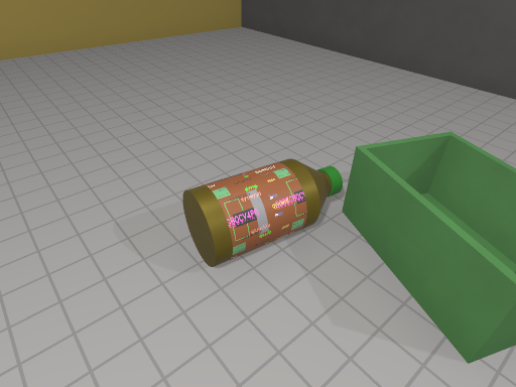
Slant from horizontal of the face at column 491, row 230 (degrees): 90
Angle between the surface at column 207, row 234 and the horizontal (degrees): 89
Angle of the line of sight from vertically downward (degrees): 53
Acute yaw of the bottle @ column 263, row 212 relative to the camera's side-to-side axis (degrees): 31
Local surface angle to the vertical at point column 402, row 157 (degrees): 0
